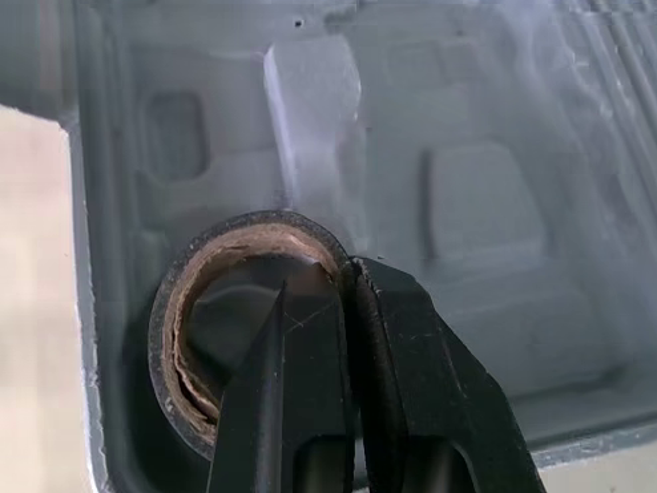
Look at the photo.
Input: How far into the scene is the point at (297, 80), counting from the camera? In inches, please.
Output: That's 4.7in.
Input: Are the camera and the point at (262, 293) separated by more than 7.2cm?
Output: Yes
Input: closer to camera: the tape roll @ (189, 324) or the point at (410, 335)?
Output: Should be the point at (410, 335).
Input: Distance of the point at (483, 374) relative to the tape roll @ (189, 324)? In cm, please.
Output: approx 5.6cm
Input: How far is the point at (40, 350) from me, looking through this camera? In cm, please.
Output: Estimated at 10.9cm.
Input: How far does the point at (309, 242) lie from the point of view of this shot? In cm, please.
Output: Looks like 10.4cm.
